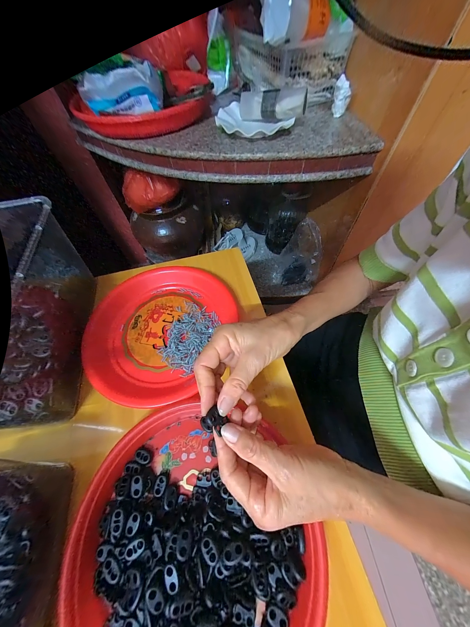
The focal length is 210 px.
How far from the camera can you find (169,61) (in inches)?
22.89

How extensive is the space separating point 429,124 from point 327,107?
0.283 m

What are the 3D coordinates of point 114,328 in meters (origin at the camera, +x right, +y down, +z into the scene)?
(-0.197, 0.024, 0.336)

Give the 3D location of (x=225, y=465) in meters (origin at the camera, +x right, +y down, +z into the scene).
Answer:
(-0.008, 0.133, 0.180)

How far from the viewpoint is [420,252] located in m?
0.242

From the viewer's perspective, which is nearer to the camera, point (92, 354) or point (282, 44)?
point (92, 354)

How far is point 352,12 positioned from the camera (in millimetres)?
242

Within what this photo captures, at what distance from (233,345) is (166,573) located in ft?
0.691

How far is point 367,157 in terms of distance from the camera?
45.3cm

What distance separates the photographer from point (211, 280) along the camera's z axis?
1.185 ft

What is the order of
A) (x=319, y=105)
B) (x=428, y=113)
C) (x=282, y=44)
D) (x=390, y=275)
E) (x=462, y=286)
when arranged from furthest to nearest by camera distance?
(x=319, y=105), (x=282, y=44), (x=428, y=113), (x=390, y=275), (x=462, y=286)

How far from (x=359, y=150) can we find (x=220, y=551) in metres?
0.682

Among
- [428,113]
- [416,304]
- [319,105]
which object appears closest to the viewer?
[416,304]

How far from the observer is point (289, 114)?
17.74 inches

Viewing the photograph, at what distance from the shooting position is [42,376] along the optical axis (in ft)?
0.792

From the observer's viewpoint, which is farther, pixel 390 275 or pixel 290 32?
pixel 290 32

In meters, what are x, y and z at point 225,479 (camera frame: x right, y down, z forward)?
(-0.008, 0.143, 0.177)

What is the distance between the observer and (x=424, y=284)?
0.214 meters

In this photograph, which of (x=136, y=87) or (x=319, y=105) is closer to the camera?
(x=136, y=87)

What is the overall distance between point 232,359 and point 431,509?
0.229m

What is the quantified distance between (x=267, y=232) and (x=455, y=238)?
0.843 m

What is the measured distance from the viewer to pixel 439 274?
0.661 feet

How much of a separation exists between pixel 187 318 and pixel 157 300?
0.071 meters
